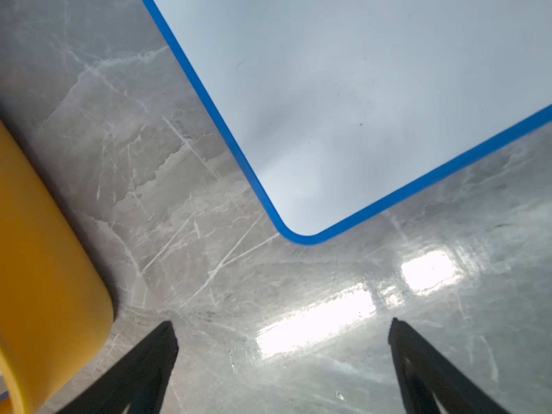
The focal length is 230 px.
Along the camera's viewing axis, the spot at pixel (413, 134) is 4.5in out.
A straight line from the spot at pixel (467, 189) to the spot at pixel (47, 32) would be 11.0in long.
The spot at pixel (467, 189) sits 4.4in from the camera.
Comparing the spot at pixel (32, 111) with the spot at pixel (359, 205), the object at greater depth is the spot at pixel (32, 111).
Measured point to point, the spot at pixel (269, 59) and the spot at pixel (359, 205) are 3.6in apart.
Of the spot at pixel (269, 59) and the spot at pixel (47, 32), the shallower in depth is the spot at pixel (269, 59).
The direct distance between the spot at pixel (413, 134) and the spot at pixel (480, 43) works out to 1.7in.
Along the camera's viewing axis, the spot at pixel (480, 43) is 3.9in out.
